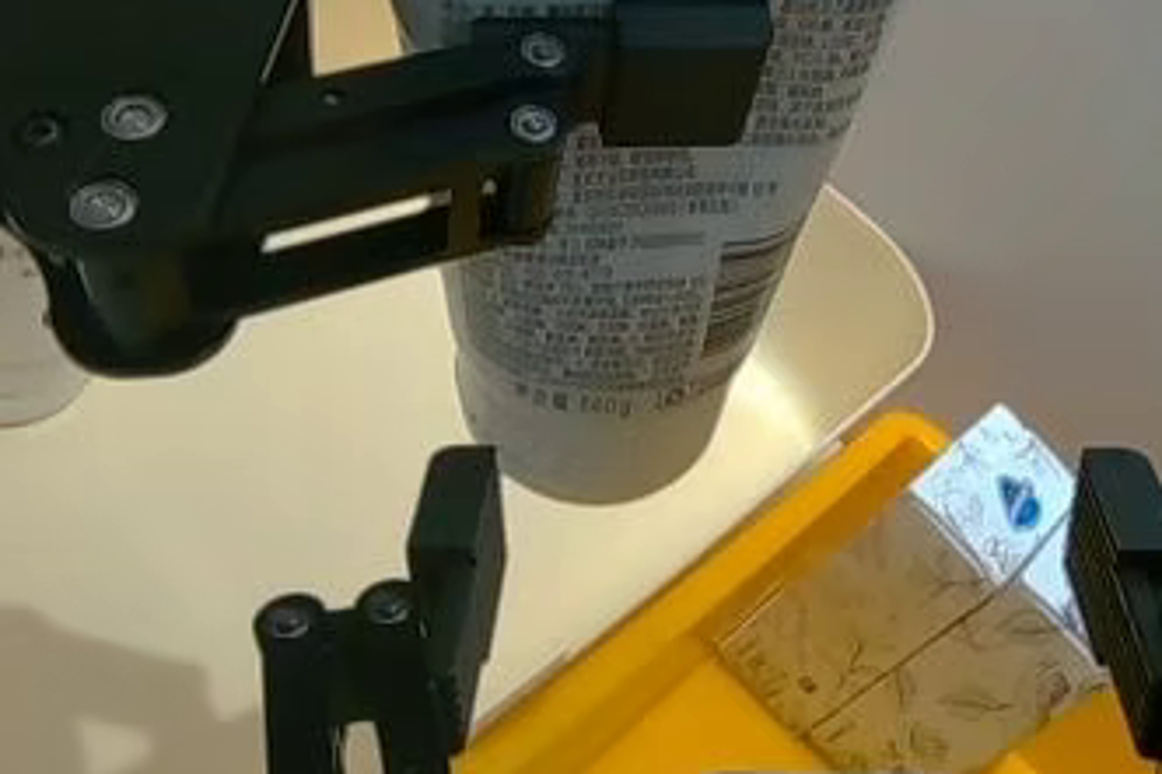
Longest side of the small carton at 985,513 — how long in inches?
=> roughly 4.4 inches
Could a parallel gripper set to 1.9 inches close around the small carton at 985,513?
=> yes
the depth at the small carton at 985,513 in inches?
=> roughly 14.4 inches
